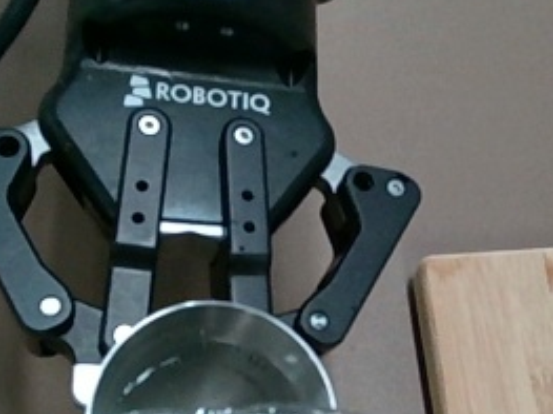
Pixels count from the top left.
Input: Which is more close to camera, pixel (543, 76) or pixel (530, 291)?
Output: pixel (530, 291)
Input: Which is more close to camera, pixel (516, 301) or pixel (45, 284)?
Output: pixel (45, 284)
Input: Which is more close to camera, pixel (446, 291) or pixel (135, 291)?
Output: pixel (135, 291)
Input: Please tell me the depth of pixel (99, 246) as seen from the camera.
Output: about 32.9 cm
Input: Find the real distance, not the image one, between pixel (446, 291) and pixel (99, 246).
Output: about 13.8 cm
